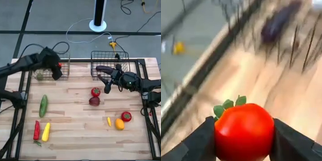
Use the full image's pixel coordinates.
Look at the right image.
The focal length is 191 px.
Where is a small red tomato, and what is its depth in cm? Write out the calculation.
Pixel: (243, 133)
Edges: (215, 133), (273, 131)
Span in pixels = √((273 − 215)² + (133 − 131)²) = 58 px
Actual span ≈ 2.8 cm
Depth = focal length × actual span / span in pixels = 191 × 2.8 / 58 = 9.2 cm
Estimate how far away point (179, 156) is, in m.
0.063
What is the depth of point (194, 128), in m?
0.344
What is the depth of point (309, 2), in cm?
45.5
